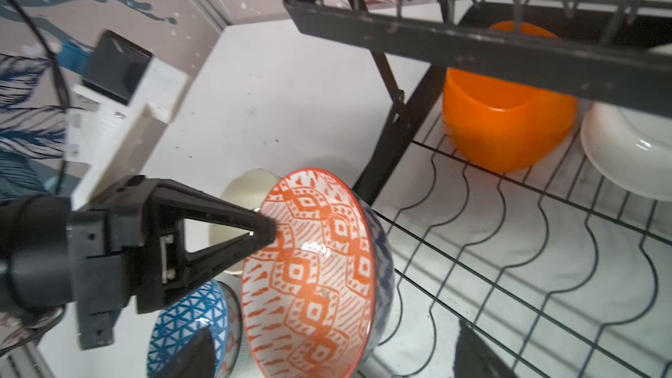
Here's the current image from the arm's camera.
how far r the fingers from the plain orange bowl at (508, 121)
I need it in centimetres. 22.4 centimetres.
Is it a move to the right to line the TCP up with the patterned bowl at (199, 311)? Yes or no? No.
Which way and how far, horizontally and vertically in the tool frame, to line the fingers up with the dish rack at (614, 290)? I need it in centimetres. 21.4 centimetres to the right, 9.5 centimetres down.
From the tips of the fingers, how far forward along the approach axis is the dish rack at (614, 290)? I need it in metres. 0.104 metres.
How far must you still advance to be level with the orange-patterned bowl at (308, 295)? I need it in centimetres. 9.6 centimetres.
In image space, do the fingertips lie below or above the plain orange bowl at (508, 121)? Below.
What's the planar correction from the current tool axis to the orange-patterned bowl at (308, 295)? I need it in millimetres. 17 millimetres to the left, 88 millimetres down.
